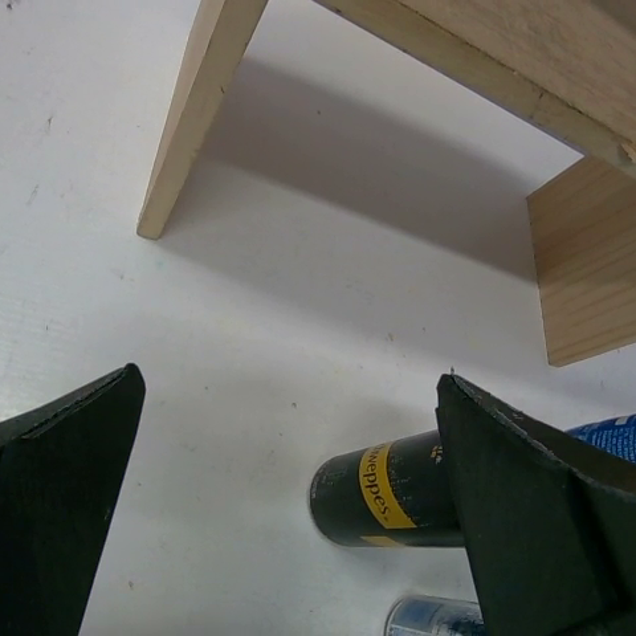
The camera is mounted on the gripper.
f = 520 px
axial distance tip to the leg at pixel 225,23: 13.7 cm
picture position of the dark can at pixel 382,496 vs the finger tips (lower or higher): lower
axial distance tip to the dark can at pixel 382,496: 1.7 cm
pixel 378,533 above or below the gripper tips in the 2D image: below
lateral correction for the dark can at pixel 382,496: right: 4.3 cm
